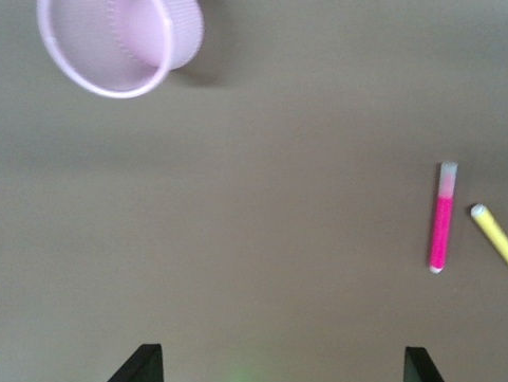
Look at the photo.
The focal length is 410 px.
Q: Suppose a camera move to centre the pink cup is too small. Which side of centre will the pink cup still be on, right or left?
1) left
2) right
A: 1
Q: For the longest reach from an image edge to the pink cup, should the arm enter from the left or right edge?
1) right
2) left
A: 1
